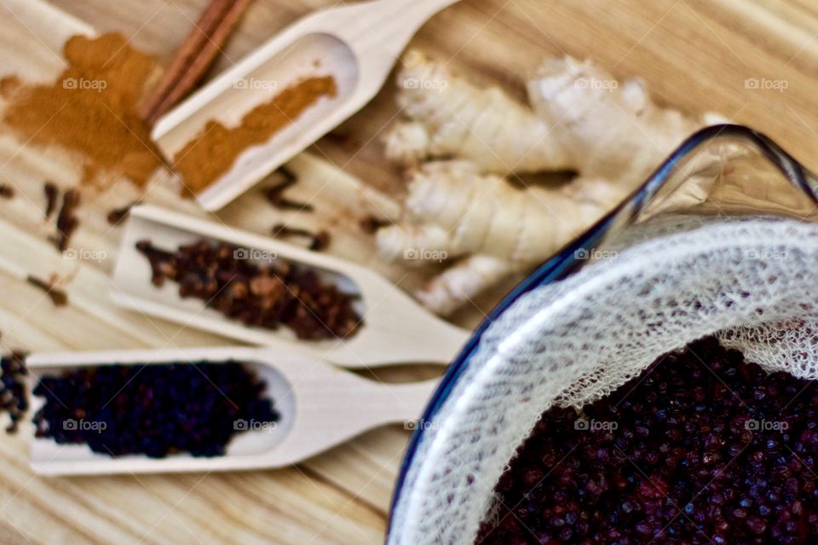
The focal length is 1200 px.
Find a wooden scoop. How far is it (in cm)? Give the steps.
Pixel: (258, 447)
Endpoints: (33, 443), (429, 396)
Apparent size = √((429 - 33)² + (443 - 396)²) = 399 px
Actual size ≈ 9.7 cm
Depth = focal length · actual size / apparent size = 1200 · 9.7 / 399 = 29.2 cm
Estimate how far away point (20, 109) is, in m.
0.30
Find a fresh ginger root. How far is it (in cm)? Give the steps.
Pixel: (508, 147)
Endpoints: (377, 234), (676, 111)
Apparent size = √((676 - 377)² + (234 - 111)²) = 323 px
Actual size ≈ 7.8 cm
Depth = focal length · actual size / apparent size = 1200 · 7.8 / 323 = 29.0 cm
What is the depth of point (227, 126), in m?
0.30
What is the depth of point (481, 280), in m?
0.29
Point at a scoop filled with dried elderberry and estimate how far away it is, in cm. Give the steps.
Pixel: (200, 408)
Endpoints: (37, 415), (425, 402)
Apparent size = √((425 - 37)² + (415 - 402)²) = 388 px
Actual size ≈ 9.5 cm
Depth = focal length · actual size / apparent size = 1200 · 9.5 / 388 = 29.4 cm
